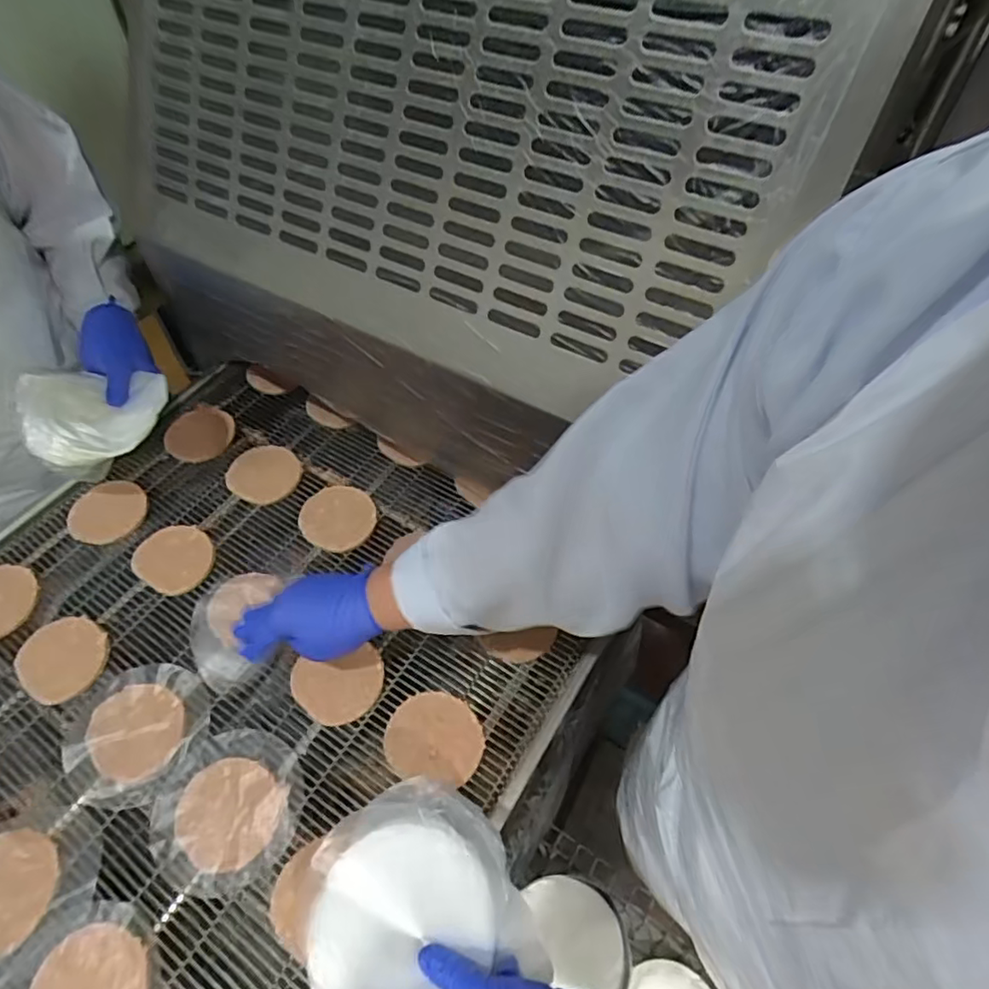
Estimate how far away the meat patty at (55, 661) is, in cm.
57.5
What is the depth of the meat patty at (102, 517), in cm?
67.5
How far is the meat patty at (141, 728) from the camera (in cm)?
53.5
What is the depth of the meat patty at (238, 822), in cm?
49.4
